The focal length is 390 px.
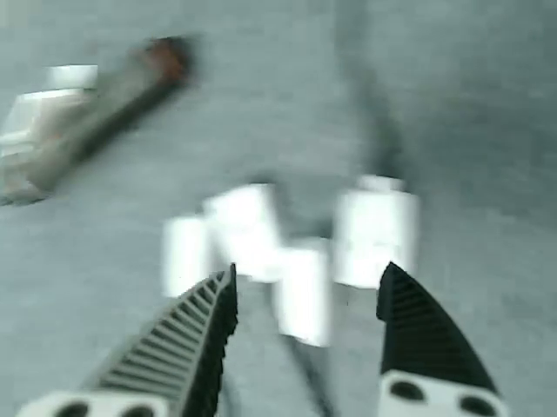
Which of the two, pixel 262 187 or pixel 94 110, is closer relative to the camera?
pixel 262 187

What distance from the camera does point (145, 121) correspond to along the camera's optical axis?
0.278m

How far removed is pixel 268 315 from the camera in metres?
0.242

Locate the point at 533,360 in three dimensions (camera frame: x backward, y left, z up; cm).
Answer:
(-18.8, -12.3, -7.2)

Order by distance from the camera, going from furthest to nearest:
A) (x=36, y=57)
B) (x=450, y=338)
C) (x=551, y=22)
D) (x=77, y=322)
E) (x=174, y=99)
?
1. (x=36, y=57)
2. (x=77, y=322)
3. (x=174, y=99)
4. (x=551, y=22)
5. (x=450, y=338)

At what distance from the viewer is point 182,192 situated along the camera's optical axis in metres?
0.265

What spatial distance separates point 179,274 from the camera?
0.231 m

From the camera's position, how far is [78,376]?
30.5cm

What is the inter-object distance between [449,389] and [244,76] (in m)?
0.217

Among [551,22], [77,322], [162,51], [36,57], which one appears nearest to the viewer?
[551,22]

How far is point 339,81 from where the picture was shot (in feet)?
0.733

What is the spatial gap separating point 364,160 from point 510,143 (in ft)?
0.230

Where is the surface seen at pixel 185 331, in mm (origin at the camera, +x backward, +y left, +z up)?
(-95, 22, -30)

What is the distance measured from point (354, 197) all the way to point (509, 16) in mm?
115

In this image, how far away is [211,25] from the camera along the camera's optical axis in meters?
0.260

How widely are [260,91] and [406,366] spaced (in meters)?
0.196

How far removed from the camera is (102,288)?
29.4 centimetres

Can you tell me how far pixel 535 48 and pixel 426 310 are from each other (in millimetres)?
158

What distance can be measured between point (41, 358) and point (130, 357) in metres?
0.298

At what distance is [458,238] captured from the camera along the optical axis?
0.656 ft

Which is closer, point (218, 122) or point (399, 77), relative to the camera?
point (399, 77)

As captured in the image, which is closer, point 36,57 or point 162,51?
point 162,51

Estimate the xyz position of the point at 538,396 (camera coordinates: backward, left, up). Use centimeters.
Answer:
(-18.7, -12.5, -9.0)
